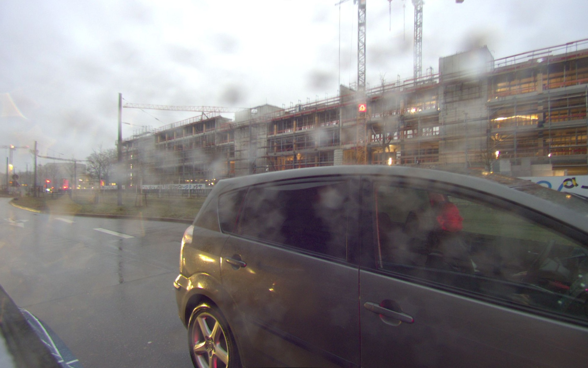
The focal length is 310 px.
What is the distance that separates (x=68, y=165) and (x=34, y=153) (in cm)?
2478

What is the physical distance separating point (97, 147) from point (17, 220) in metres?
18.4

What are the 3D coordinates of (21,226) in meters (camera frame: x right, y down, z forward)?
(-10.37, 1.64, 11.81)

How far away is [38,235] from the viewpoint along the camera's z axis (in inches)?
375

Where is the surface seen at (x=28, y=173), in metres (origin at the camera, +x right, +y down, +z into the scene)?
(-48.79, -1.79, 57.18)

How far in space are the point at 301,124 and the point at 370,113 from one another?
5597cm

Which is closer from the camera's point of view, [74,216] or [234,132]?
[74,216]

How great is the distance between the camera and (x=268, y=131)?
66.2 m

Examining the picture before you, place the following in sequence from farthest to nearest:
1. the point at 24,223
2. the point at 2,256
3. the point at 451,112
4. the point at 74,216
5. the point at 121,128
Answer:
the point at 451,112 → the point at 121,128 → the point at 74,216 → the point at 24,223 → the point at 2,256

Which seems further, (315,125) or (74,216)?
(315,125)

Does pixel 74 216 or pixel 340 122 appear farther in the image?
pixel 340 122

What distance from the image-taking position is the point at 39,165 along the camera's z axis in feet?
166

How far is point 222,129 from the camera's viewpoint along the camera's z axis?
76544mm

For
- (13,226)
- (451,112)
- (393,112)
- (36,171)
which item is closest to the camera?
(393,112)

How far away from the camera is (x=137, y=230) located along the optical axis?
34.5 feet

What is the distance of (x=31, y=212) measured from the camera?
61.1 feet

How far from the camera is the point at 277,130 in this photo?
225 ft

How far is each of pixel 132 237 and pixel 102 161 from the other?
25.5 meters

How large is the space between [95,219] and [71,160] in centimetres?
2864

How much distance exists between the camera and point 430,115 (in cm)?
4367

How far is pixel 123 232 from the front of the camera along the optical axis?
32.9 ft

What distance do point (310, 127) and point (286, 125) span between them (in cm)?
944

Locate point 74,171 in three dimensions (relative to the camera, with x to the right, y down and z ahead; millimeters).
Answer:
(-26135, -1355, 37100)
